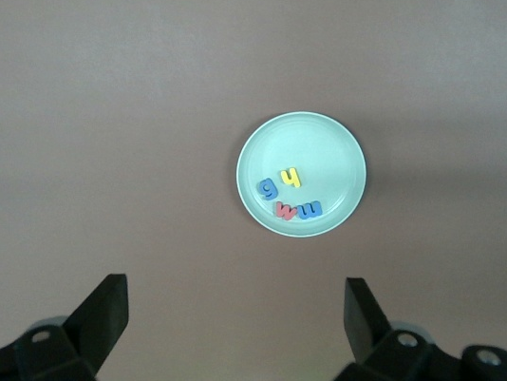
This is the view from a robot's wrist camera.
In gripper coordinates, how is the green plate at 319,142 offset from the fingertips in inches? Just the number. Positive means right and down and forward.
[4.0, -1.9, 16.6]
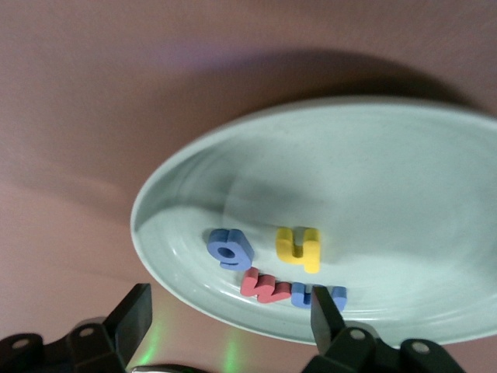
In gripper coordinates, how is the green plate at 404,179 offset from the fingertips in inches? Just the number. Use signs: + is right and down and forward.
[2.9, -2.8, -1.3]
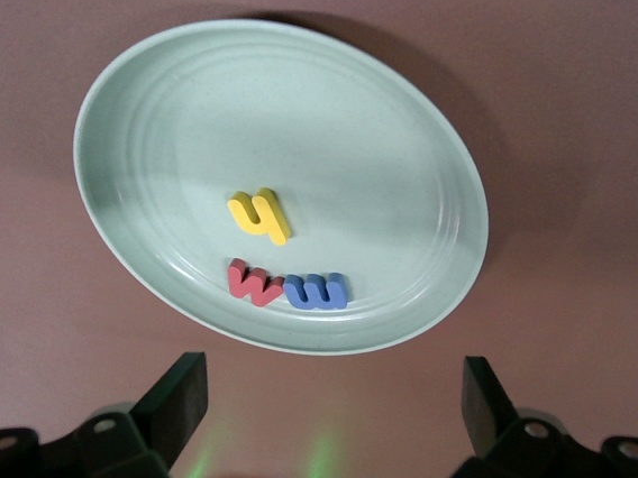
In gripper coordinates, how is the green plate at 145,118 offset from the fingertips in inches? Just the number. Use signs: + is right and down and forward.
[-3.6, -4.1, 1.9]
